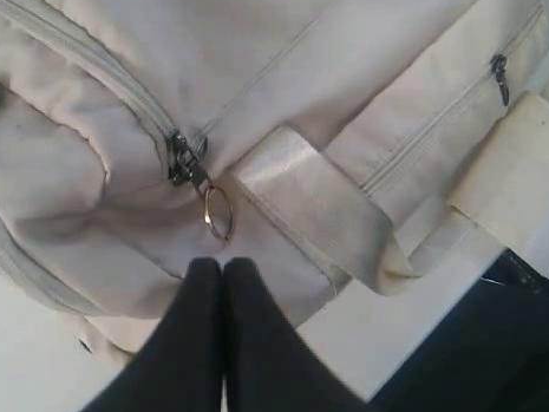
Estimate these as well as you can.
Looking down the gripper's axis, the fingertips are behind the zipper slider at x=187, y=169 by 6 inches.
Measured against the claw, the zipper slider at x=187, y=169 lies left.
